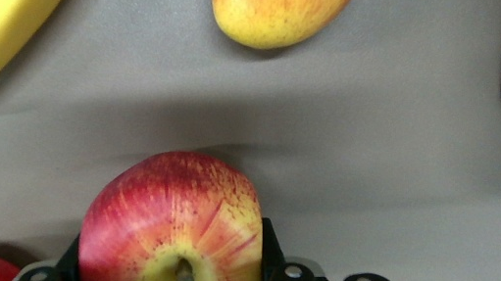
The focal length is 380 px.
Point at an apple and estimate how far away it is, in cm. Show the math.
Position in the image: (171, 243)
Endpoints: (79, 237), (261, 237)
Span in pixels = 261 - 79 = 182 px
Physical span ≈ 6.1 cm
Depth = focal length * physical span / span in pixels = 380 * 6.1 / 182 = 12.7 cm
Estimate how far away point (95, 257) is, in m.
0.122
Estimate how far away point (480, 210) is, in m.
0.180
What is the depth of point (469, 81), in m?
0.170
